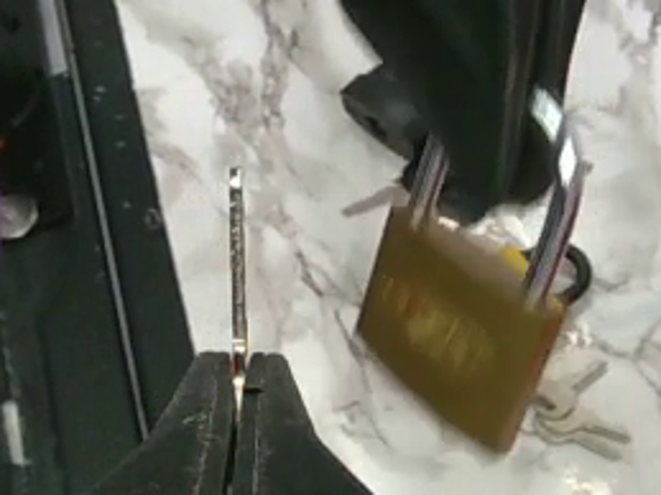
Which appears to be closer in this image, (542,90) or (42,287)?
(542,90)

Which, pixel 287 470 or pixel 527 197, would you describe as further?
pixel 527 197

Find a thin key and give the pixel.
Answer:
[238, 264]

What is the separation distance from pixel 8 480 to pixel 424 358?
0.959 ft

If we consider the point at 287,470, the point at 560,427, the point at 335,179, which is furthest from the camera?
the point at 335,179

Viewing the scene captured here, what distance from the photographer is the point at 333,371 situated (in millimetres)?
498

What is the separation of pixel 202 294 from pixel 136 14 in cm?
21.0

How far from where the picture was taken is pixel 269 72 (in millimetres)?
592

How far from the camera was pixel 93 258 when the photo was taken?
1.827 ft

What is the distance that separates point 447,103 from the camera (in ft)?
0.906

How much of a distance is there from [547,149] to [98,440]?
0.319 m

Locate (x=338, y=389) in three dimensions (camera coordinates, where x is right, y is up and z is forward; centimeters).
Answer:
(0.3, -7.0, 49.4)

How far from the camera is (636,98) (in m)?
0.537

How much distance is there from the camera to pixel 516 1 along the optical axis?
257 millimetres

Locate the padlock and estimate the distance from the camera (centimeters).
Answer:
(465, 322), 28.6 centimeters

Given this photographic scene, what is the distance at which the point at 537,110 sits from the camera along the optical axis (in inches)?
10.58

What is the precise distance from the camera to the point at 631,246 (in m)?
0.499

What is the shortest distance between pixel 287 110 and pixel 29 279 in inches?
6.88

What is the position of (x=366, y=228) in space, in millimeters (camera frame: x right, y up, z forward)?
(18, 10, 531)
